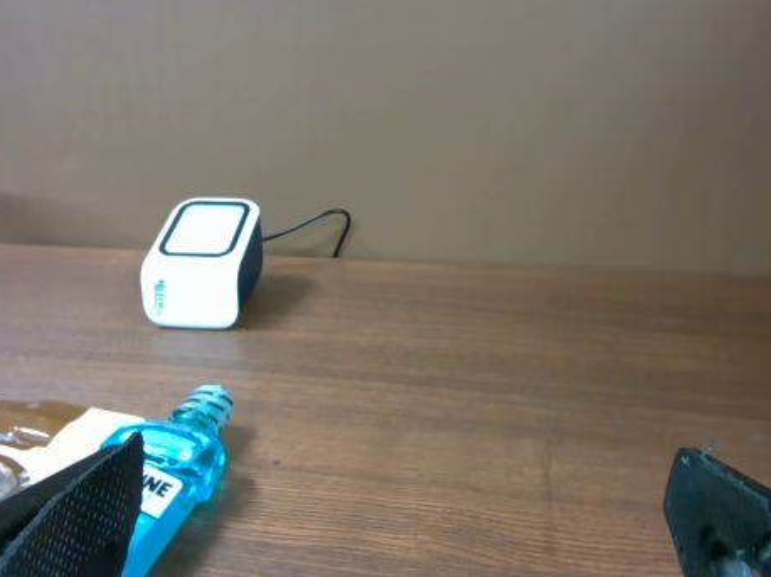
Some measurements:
left/right shift for the bottle (inches; positive means right):
-5
remaining fingertip advance to the bottle (inches):
7
